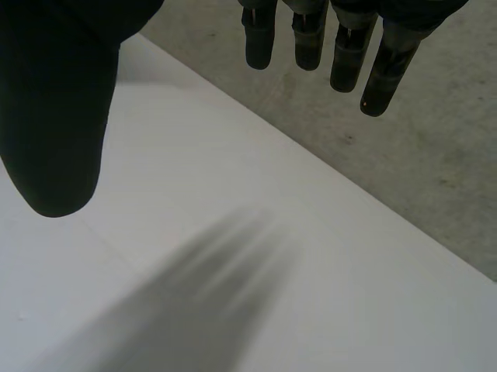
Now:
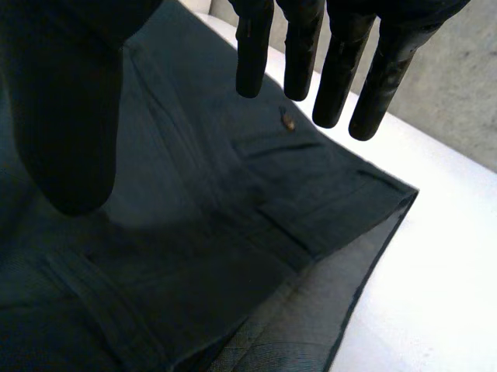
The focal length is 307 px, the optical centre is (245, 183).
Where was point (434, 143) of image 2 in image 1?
[303, 153]
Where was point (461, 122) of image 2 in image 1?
[324, 136]
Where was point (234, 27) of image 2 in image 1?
hidden
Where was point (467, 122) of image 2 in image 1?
[328, 135]
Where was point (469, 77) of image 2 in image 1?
[328, 99]
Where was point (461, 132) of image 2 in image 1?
[324, 144]
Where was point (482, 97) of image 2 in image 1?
[338, 116]
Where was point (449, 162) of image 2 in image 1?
[311, 170]
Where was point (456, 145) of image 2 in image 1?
[321, 154]
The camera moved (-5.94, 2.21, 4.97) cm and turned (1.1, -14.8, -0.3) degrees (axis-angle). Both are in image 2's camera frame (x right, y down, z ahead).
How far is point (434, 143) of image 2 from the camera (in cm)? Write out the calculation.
Same point in image 1: (303, 153)
Lens distortion: small
Without the rotation = (303, 153) rotated by (-1.1, 14.8, 0.3) degrees = (391, 157)
Shift in x = 391 - 434 = -43 px
Pixels from centre = 391 - 245 = 146 px
Depth = (focal length × move right - pixels from centre × move ahead) / shift = (307 × (-5.94) - 146 × 4.97) / (-43) = (-1823.58 - 725.62) / (-43) = -2549.2 / (-43) = 59.3 cm
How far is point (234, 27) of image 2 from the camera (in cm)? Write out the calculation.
Same point in image 1: hidden, so can't triangulate
Estimated depth ≈ 85.8 cm
